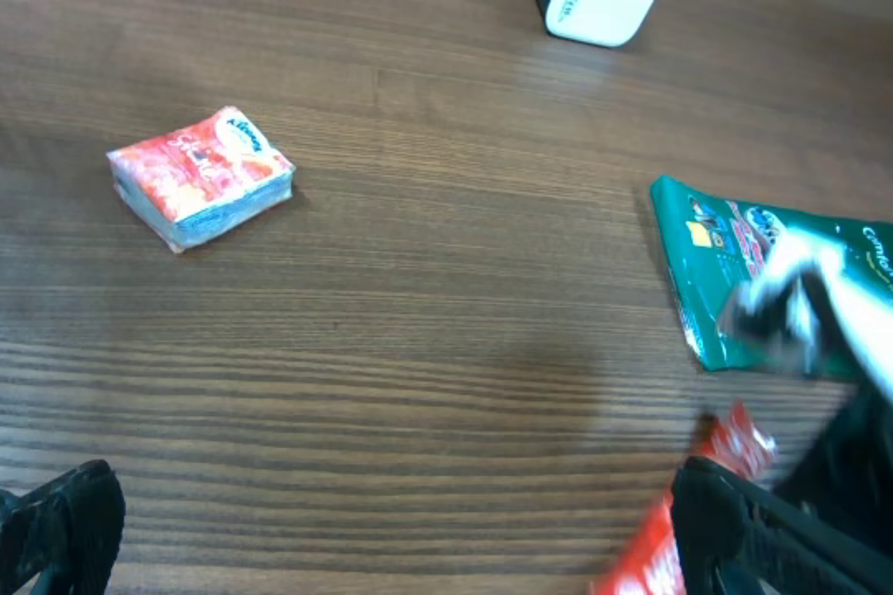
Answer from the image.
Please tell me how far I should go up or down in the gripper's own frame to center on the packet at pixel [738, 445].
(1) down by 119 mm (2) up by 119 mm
(1) down by 119 mm
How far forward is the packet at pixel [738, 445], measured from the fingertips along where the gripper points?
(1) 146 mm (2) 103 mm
(1) 146 mm
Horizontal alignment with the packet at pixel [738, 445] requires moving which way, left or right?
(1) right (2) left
(1) right
